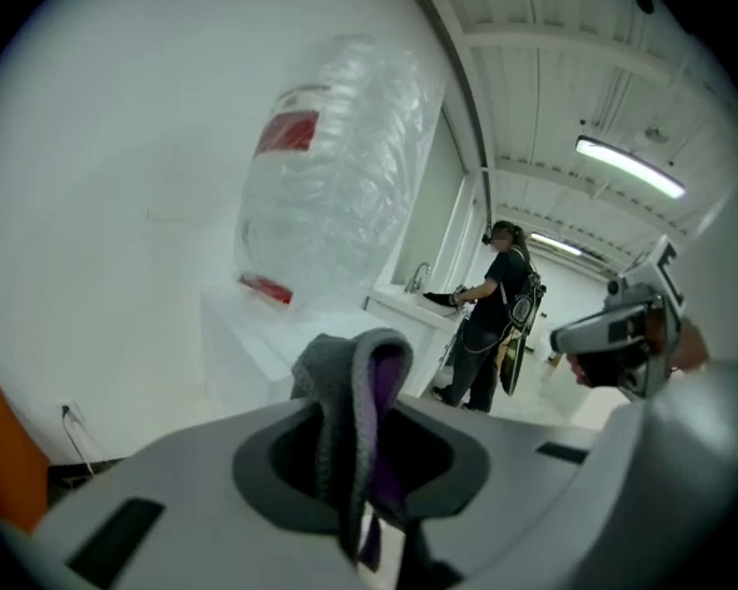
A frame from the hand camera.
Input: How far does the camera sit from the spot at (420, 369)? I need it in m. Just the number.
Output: 0.915
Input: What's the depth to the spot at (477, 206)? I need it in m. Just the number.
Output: 3.249
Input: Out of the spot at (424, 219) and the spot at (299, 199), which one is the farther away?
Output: spot at (424, 219)
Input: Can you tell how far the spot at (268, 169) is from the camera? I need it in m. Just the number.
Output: 0.198
